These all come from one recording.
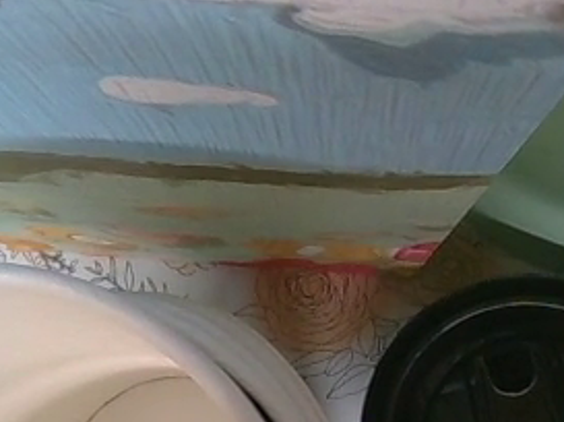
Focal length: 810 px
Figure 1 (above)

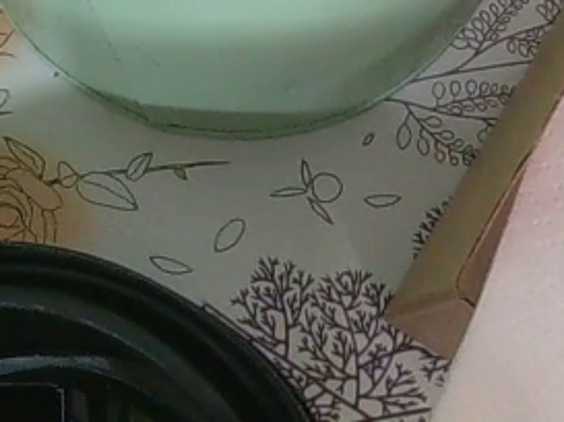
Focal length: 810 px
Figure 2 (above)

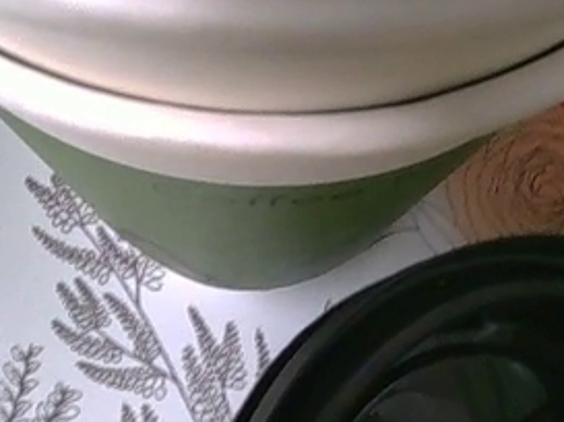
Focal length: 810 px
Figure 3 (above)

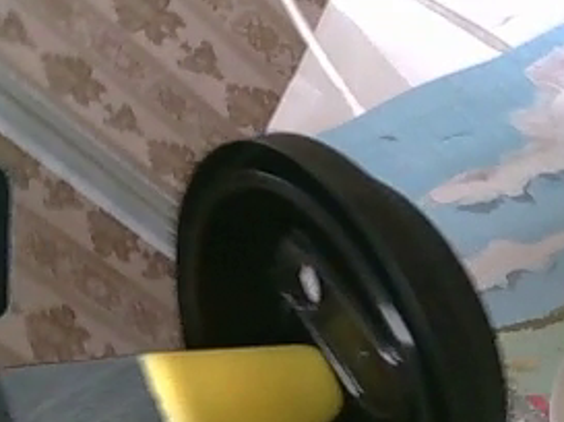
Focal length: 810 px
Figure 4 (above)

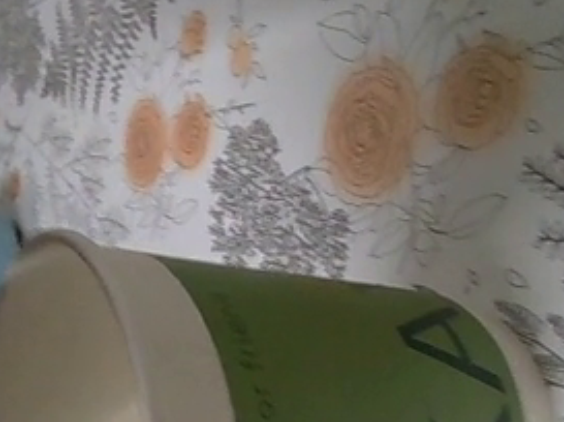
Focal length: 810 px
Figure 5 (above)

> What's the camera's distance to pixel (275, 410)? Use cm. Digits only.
12.9
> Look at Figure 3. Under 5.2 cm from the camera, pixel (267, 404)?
No
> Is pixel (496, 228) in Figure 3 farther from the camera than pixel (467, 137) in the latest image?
No
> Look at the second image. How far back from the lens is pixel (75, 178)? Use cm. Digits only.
15.3
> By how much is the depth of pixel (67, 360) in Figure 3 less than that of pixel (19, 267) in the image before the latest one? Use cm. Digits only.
67.4
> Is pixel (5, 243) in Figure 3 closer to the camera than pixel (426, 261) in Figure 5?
Yes
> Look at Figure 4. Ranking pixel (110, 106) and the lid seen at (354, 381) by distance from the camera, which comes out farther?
pixel (110, 106)
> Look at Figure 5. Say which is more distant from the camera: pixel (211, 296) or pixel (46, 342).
pixel (46, 342)
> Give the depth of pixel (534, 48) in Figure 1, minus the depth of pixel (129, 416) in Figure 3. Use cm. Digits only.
-7.2
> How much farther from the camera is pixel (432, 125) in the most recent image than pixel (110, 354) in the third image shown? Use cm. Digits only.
6.9
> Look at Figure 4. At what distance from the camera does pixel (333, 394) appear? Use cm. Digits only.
16.5
